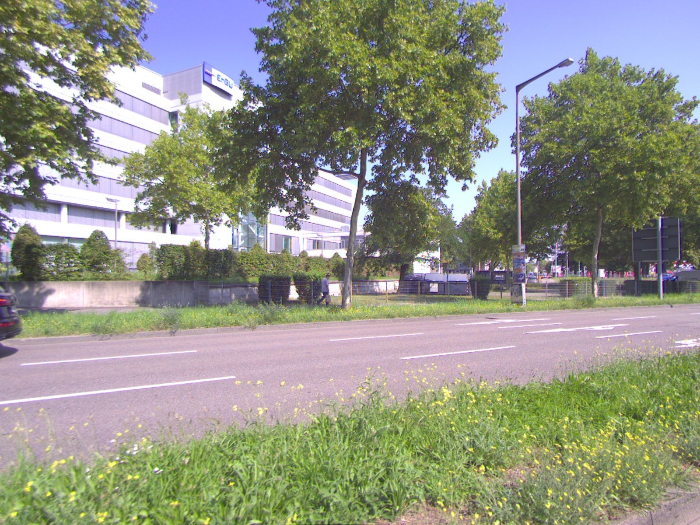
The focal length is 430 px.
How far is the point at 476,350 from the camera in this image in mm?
8133

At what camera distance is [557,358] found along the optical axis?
289 inches

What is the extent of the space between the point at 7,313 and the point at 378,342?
6.97 meters

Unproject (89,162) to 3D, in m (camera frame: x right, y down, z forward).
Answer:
(-7.41, -2.75, 12.06)

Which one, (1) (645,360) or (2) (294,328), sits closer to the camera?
(1) (645,360)

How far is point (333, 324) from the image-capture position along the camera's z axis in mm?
13342

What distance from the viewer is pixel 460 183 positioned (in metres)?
16.8

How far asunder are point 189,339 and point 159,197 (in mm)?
26930

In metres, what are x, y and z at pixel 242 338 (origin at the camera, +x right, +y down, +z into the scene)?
(-2.52, 1.71, 9.99)

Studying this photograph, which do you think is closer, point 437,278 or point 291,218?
point 291,218

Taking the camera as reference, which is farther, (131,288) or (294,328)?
(131,288)

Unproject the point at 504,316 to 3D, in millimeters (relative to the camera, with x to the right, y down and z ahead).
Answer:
(5478, 1852, 15421)

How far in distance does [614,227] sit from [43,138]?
49395mm

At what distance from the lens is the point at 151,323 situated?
1133cm

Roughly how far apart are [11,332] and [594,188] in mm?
23738

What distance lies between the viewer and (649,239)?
28.4 m

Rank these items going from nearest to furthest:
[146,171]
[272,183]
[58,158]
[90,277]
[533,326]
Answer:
[58,158], [533,326], [272,183], [90,277], [146,171]

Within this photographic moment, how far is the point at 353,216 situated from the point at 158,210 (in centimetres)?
2354

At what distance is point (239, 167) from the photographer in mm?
16506

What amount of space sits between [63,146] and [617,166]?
2310cm

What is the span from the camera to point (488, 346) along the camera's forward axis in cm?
867

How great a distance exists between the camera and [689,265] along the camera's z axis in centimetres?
5231

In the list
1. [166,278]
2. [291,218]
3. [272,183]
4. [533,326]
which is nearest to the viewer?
[533,326]
